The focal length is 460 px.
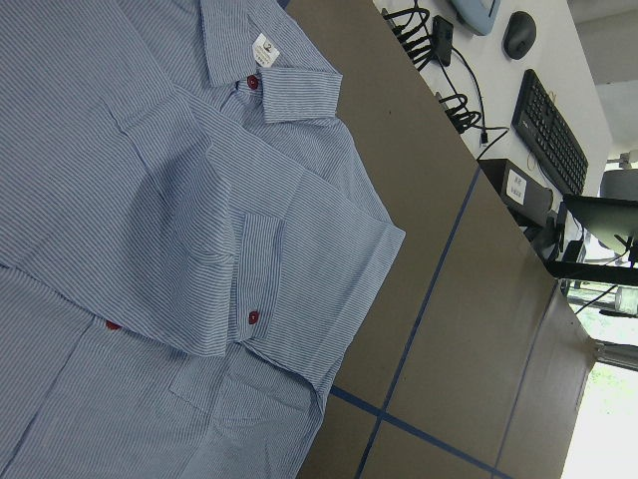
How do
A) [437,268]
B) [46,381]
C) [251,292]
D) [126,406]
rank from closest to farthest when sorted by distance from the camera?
[46,381] < [126,406] < [251,292] < [437,268]

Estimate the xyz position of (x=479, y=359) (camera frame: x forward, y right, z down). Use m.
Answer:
(0.786, 0.272, 0.199)

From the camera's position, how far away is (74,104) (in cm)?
32.4

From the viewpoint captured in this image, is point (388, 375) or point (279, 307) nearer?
point (279, 307)

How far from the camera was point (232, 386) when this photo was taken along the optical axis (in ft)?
1.442

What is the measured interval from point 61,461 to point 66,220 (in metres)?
0.177

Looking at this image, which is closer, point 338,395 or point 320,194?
point 320,194

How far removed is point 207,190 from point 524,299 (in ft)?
2.442

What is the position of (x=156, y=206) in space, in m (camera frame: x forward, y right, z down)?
(0.375, -0.132, -0.029)

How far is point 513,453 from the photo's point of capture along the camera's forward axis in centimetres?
92.1

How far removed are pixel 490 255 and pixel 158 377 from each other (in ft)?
1.917

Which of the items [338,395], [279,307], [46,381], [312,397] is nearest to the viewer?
[46,381]

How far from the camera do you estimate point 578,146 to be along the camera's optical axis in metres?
1.255

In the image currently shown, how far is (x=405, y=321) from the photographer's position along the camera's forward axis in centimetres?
62.8

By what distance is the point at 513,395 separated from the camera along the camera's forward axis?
0.897 m

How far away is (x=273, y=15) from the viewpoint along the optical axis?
434 millimetres

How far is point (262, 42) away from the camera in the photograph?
0.429 metres

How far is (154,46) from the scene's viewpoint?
363 mm

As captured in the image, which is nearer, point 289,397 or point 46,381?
point 46,381

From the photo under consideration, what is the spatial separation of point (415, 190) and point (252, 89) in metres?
0.280

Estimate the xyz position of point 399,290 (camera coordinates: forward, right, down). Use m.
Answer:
(0.613, 0.105, 0.064)

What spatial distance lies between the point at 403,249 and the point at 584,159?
95.9cm

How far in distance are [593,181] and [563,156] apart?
0.326 m
